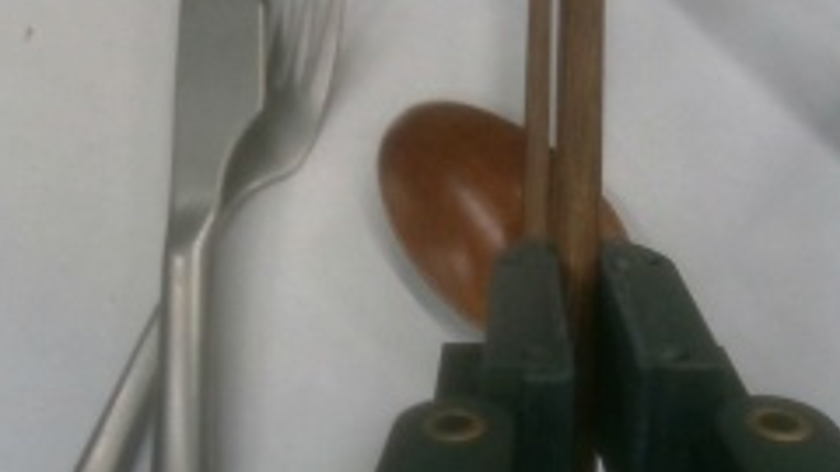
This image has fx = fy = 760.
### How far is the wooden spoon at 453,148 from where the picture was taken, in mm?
Roughly 162 millimetres

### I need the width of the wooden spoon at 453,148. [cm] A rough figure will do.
Roughly 3 centimetres

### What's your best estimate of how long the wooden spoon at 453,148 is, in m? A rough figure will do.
Roughly 0.04 metres

